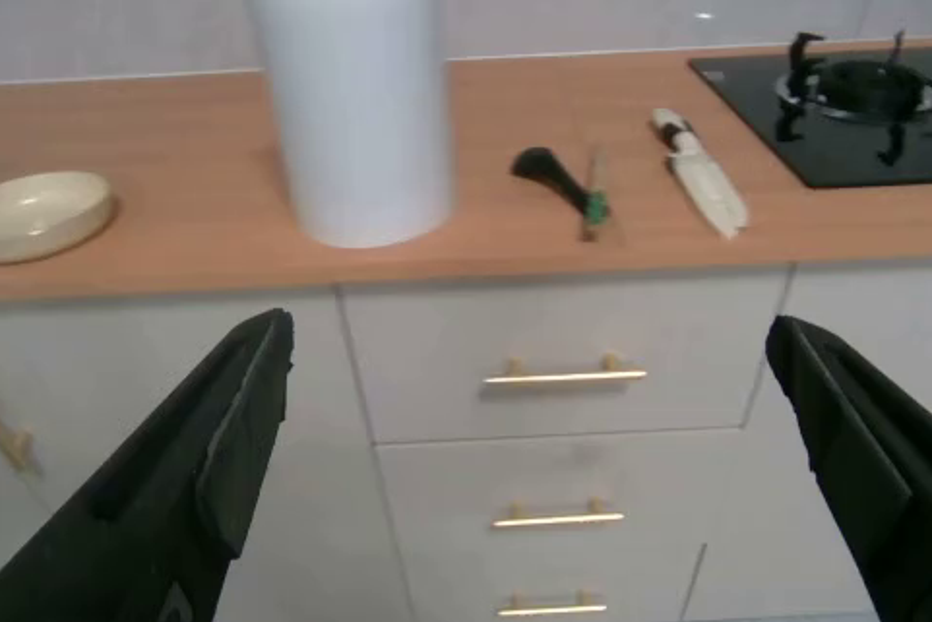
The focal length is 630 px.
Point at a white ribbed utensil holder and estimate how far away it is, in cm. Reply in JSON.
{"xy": [355, 117], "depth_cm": 40.4}
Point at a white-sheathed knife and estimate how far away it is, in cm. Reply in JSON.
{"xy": [696, 173], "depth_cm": 52.1}
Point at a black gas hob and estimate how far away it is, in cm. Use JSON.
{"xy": [896, 97], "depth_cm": 61.4}
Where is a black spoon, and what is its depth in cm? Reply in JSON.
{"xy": [547, 173], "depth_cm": 52.2}
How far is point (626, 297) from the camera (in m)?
0.489
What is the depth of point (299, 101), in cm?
40.0
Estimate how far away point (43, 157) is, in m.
0.625
